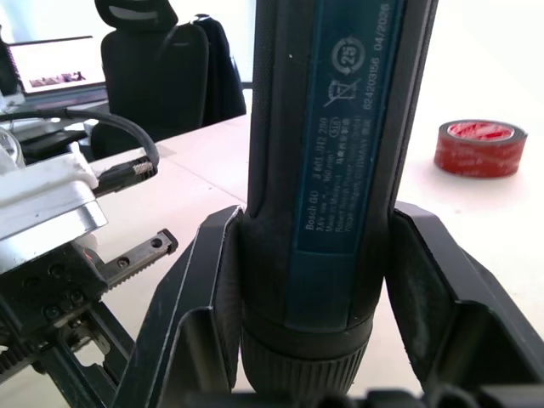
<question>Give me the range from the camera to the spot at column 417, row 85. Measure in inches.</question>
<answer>approx. 2.5 in</answer>
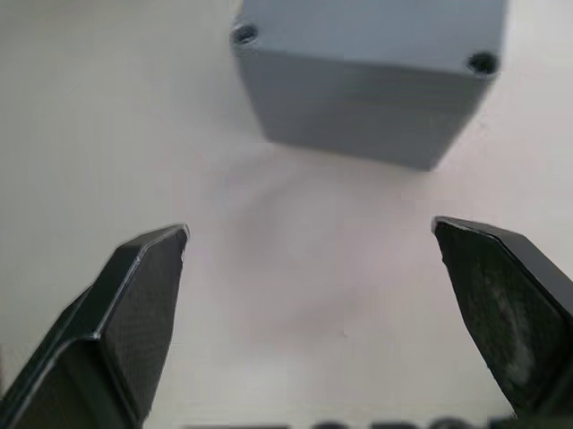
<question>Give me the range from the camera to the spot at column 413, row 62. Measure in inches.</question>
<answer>approx. 3.7 in</answer>
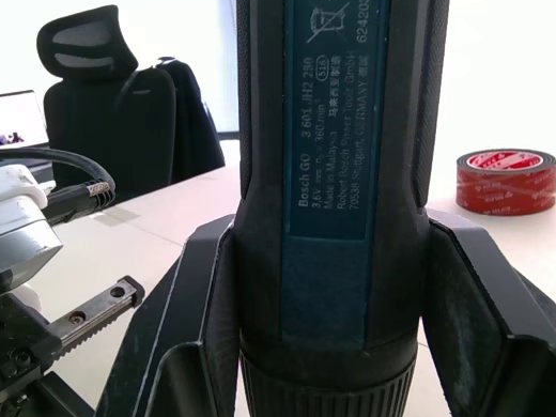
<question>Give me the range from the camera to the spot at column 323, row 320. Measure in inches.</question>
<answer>approx. 3.0 in</answer>
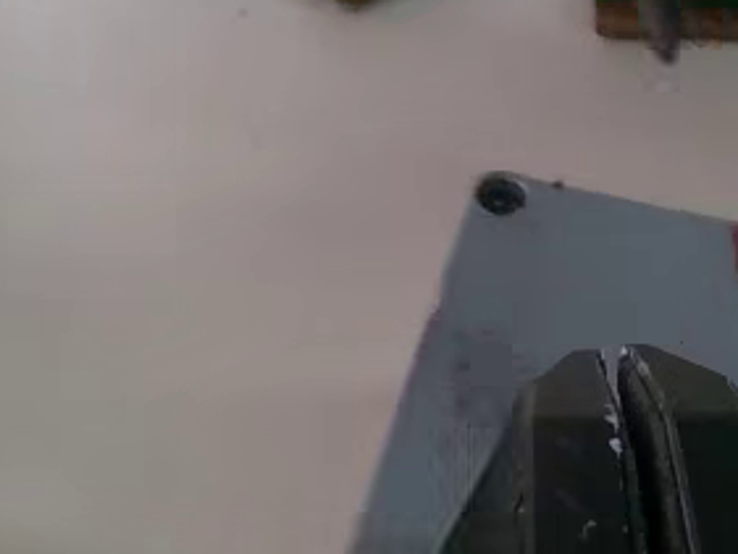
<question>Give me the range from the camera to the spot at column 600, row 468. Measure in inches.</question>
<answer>approx. 2.7 in</answer>
